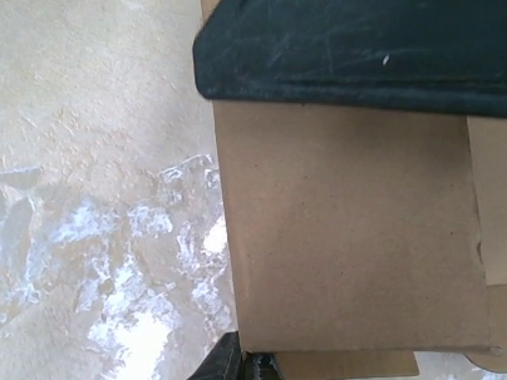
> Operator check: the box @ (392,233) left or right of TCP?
right
